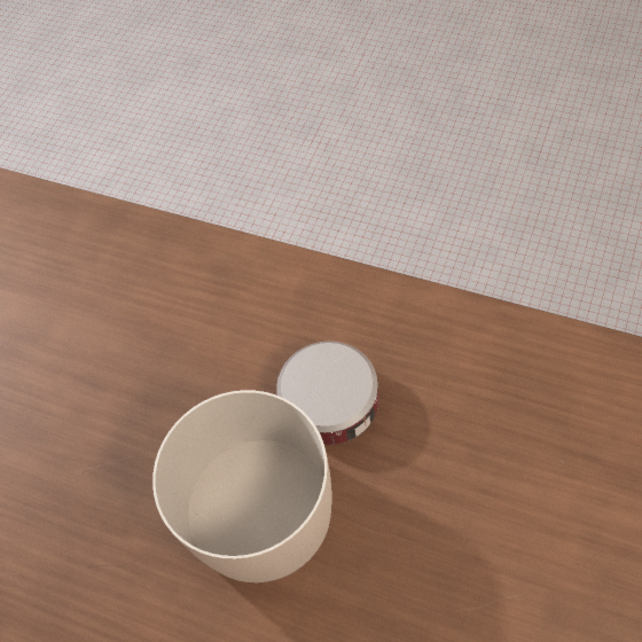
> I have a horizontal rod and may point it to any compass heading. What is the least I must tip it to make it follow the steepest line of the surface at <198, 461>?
85°
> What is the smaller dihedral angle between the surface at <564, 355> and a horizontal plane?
0°
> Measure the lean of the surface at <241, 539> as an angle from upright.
90°
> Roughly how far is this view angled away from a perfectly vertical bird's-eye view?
31°
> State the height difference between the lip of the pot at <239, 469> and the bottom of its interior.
85 mm
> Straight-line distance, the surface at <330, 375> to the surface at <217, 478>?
127 mm
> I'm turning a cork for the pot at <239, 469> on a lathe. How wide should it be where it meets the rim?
124 mm
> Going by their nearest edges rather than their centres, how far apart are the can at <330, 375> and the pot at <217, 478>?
7 mm
